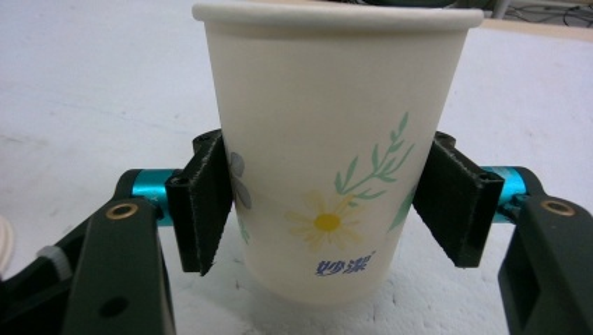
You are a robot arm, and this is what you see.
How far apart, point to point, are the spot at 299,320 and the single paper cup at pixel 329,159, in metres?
0.076 m
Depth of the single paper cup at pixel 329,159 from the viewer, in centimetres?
6.6 cm
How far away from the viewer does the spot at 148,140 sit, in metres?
0.183 m
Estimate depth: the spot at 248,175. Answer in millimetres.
77 mm
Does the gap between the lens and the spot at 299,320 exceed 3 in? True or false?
true
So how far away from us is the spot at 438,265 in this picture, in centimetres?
12.5 cm
